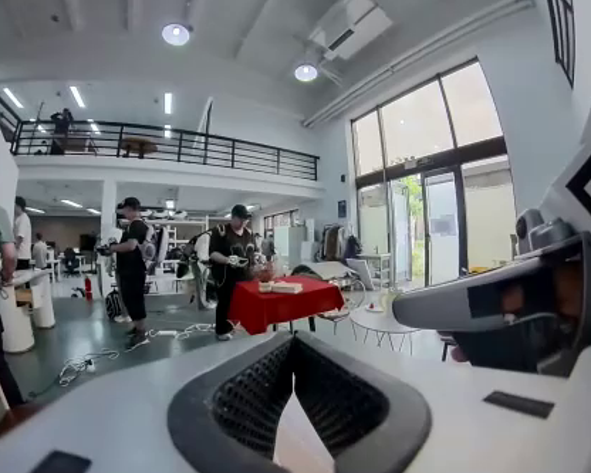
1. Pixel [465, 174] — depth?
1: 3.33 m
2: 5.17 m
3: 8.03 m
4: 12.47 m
1: 3.33 m
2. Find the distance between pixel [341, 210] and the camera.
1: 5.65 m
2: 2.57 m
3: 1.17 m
1: 5.65 m
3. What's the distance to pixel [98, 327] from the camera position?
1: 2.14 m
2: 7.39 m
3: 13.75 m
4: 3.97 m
1: 2.14 m
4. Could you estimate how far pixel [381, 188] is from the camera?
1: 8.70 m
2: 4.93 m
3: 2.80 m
2: 4.93 m
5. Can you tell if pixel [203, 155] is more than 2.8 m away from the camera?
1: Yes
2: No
1: Yes
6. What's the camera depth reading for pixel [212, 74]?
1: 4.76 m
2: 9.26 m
1: 4.76 m
